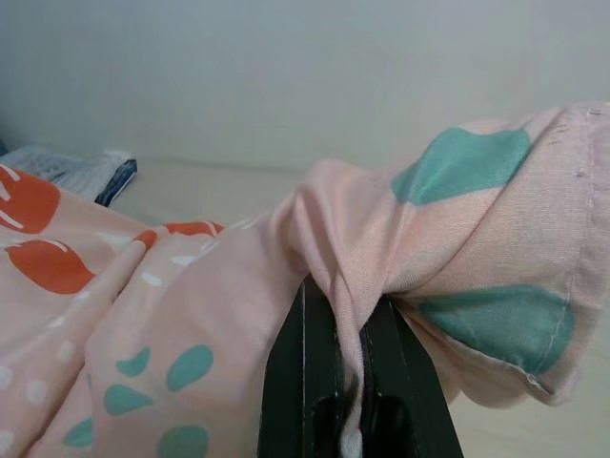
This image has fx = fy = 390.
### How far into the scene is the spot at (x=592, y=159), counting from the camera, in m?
0.088 m.

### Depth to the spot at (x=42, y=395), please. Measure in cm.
12.5 cm.

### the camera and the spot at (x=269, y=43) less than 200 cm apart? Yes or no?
Yes.

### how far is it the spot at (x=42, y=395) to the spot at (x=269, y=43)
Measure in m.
0.816 m.

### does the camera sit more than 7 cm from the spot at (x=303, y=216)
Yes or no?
Yes.

